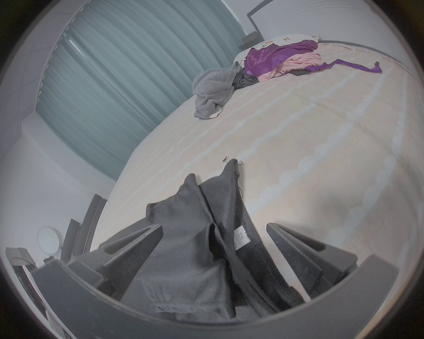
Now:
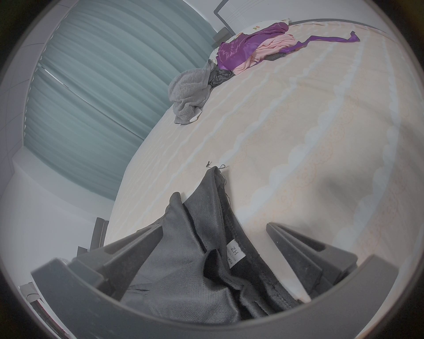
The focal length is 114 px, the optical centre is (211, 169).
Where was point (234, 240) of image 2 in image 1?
[241, 226]
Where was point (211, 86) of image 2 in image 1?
[234, 87]
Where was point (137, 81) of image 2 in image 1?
[160, 68]
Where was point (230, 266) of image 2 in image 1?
[235, 249]
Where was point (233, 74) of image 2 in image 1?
[257, 81]
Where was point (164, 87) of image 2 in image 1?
[184, 78]
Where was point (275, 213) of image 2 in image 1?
[280, 208]
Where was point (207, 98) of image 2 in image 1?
[228, 98]
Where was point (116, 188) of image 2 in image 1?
[120, 168]
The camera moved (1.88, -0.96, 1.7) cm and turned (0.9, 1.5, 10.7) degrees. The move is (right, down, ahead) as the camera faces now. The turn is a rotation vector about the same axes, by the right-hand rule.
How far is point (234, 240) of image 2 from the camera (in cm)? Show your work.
In image 1: (241, 226)
Lens distortion: too large to triangulate
Estimated depth ≈ 9.6 cm
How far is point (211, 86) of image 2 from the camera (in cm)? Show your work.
In image 1: (234, 87)
Lens distortion: too large to triangulate
Estimated depth ≈ 36.7 cm
